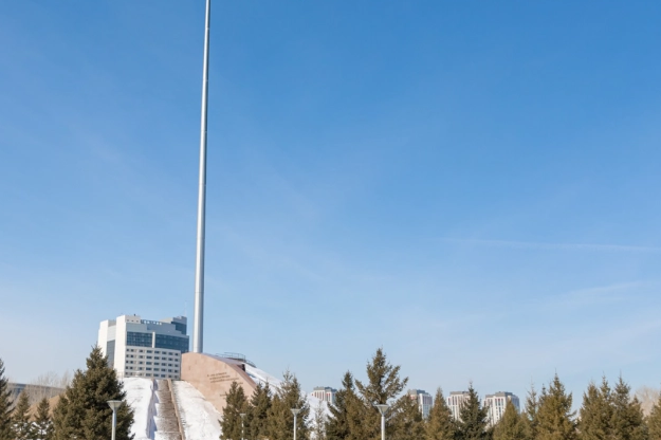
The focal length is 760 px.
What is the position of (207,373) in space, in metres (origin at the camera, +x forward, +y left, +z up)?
(72.76, 11.94, -14.60)

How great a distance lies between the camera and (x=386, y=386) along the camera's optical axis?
143 ft

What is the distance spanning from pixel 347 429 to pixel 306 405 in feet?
43.0

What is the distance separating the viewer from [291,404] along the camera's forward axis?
5076 centimetres

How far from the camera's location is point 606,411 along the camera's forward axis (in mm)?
46227

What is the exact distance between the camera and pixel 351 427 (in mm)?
42787

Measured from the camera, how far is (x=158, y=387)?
76.6 m

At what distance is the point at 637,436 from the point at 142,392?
45556mm

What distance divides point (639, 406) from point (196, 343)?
1138 inches

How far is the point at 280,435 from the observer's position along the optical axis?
49.2 m

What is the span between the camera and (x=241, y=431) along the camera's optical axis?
56.2 m

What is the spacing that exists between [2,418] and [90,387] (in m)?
16.2

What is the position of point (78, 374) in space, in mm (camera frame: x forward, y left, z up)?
(38312, 13011, -7951)

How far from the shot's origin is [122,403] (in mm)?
35736

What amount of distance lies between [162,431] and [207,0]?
41.1 metres

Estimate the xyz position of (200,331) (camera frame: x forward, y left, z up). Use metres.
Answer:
(29.85, 5.21, -4.36)

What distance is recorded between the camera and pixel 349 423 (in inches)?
1693
